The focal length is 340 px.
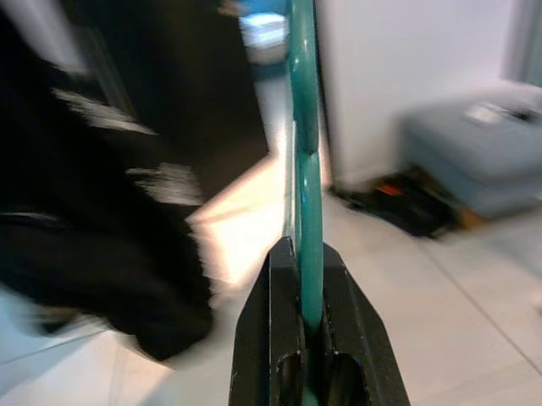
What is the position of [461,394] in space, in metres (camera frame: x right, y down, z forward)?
(0.441, 0.464, 0.778)

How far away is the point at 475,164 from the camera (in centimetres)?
88.7

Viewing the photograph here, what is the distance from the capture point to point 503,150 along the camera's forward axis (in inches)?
34.91

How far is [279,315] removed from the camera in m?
0.07

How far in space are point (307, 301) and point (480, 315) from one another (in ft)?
3.31

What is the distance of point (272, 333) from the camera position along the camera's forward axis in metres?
0.07

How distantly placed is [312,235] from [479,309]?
1020 millimetres

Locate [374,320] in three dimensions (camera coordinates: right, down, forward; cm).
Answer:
(2.2, 2.7, 7.2)

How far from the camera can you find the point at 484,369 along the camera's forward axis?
80.1 centimetres

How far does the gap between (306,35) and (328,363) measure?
0.199 feet

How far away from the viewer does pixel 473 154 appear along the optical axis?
0.89m

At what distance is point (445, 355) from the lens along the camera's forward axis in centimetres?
83.2

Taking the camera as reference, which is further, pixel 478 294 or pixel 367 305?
pixel 478 294

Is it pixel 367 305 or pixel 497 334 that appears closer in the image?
pixel 367 305

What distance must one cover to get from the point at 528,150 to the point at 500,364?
0.54m

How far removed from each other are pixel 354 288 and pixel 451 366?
93.2 centimetres

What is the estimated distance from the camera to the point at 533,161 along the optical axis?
916mm

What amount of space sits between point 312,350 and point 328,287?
13 mm

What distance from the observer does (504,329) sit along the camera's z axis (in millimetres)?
843

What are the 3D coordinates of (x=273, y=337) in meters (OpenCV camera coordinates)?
(0.001, 0.029, 0.069)
